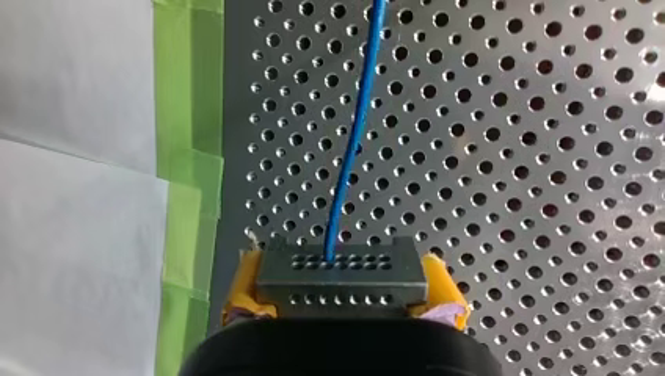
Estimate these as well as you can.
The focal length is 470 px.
[request] From where this photo was taken, how far away is the surface at [190, 243] in inches? Digits only.
[reply] 14
[request] From where this photo was taken, how far away is the grey connector @ [342, 271] in inches? Digits only.
[reply] 5
[request] From where this photo was taken, how far away is the perforated desk @ [508, 157] in inches? Digits only.
[reply] 11
[request] From where this photo was taken, how far away is the surface at [47, 196] in inches? Digits only.
[reply] 15
[request] From where this photo was taken, how far away is the surface at [297, 267] in inches? Digits only.
[reply] 5
[request] From where this photo was taken, how far away is the surface at [124, 90] in inches? Digits only.
[reply] 13
[request] Let me check the distance from the surface at [190, 243] to the surface at [124, 90]. (in inches) Digits only.
[reply] 5
